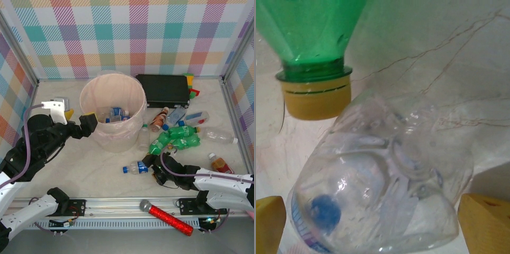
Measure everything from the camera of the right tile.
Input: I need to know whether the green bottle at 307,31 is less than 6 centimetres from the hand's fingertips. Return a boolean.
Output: False
